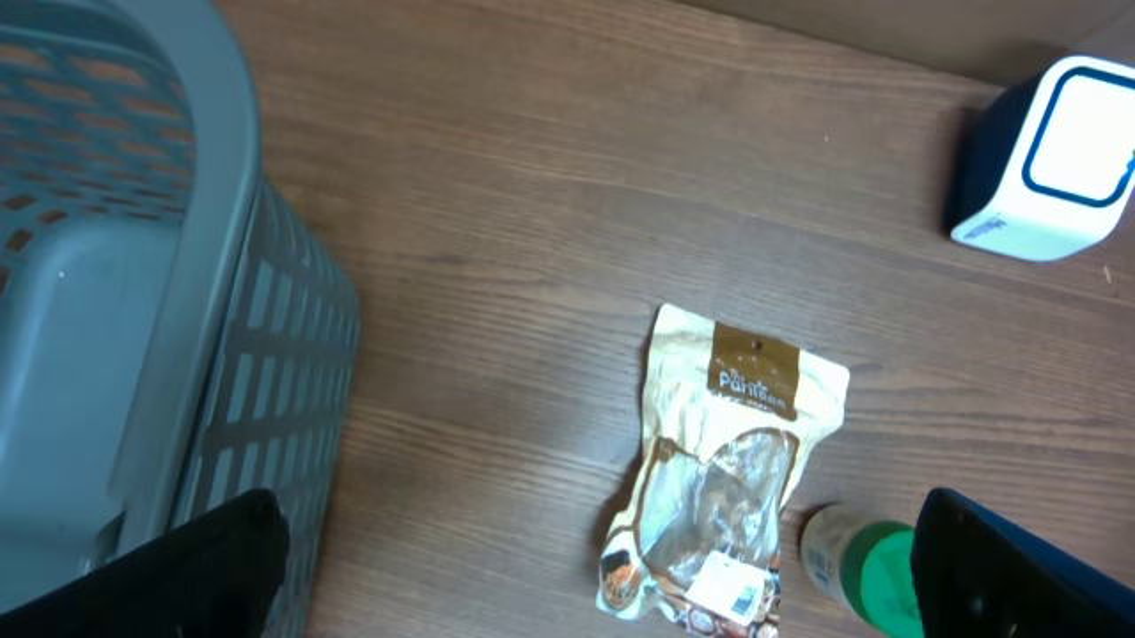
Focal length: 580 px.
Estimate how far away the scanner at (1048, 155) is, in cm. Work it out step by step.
Real size: about 14.4 cm
Opposite edges: (1024, 259), (1072, 55)
Apparent size = sqrt((1072 - 1024)^2 + (259 - 55)^2) = 210 px
Depth = focal length * real size / apparent size = 580 * 14.4 / 210 = 39.8 cm
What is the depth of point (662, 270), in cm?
44.8
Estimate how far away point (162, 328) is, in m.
0.152
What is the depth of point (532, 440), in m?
0.428
